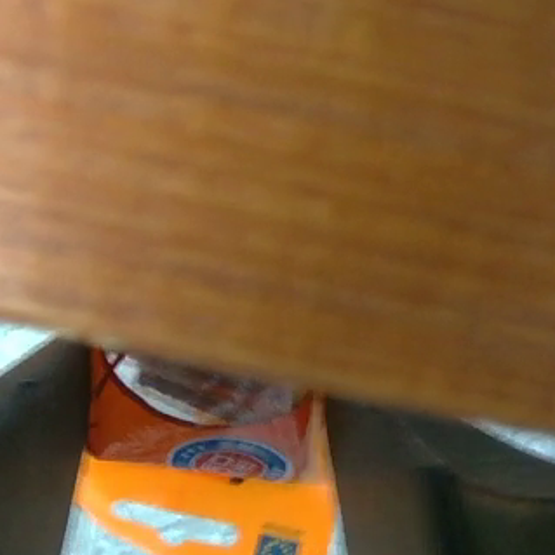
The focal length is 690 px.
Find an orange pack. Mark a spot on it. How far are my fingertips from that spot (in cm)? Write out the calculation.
Where the fingertips would meet: pixel (204, 342), depth ~ 14.9 cm
Orange pack: pixel (159, 413), depth ~ 13.5 cm
Forward = object depth - fingertip depth = 13.5 - 14.9 = -1.4 cm
Right of the fingertips ~ -0.8 cm
Down from the fingertips ~ 1.2 cm
Straight-line distance = sqrt(forward**2 + right**2 + down**2) = sqrt((-1.4)**2 + (-0.8)**2 + 1.2**2) = 2.0 cm
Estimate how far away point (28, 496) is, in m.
0.10
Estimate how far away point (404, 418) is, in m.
0.10
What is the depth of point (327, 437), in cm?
13.5
